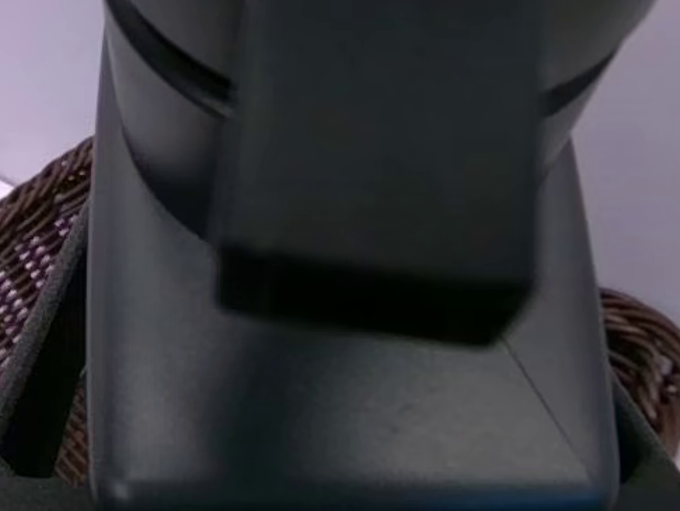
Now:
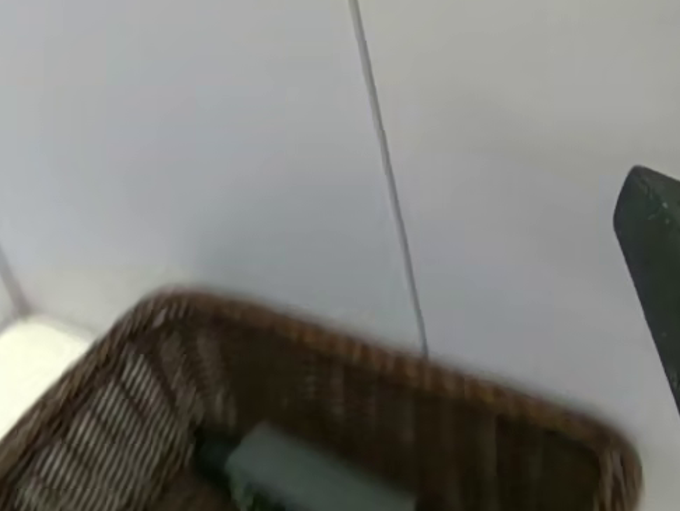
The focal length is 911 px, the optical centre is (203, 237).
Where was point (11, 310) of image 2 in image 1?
out of view
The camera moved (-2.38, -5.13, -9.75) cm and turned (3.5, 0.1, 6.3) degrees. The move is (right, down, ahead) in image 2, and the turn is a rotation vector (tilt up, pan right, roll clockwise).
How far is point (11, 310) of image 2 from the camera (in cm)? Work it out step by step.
Same point in image 1: out of view, so can't triangulate
Estimated depth ≈ 77.4 cm
